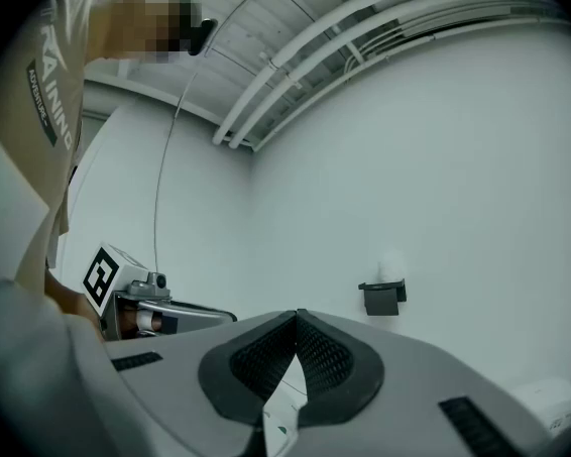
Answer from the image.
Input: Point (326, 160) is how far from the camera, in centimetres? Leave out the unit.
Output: 92.1
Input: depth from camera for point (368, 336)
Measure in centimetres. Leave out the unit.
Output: 6.0
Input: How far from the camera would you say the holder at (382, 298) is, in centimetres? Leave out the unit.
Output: 47.4
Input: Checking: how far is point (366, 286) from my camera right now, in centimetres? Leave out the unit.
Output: 52.7
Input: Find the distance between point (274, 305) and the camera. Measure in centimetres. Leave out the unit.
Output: 102.7
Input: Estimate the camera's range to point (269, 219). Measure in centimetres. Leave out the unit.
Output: 124.8
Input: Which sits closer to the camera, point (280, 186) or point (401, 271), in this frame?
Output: point (401, 271)
